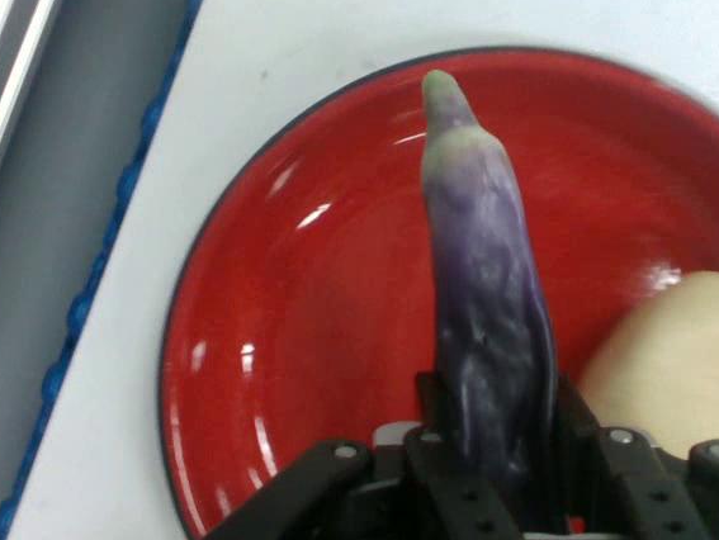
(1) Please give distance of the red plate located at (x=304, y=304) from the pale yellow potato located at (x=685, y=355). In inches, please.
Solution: 5.8 inches.
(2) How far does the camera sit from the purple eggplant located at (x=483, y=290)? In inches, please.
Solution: 6.3 inches.
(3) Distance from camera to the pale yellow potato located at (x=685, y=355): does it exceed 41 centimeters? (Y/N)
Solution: N.
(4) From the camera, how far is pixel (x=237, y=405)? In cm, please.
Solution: 30.7 centimeters.
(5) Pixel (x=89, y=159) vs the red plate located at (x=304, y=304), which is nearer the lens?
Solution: The red plate located at (x=304, y=304).
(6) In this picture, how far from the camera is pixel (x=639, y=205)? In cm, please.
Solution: 29.8 centimeters.
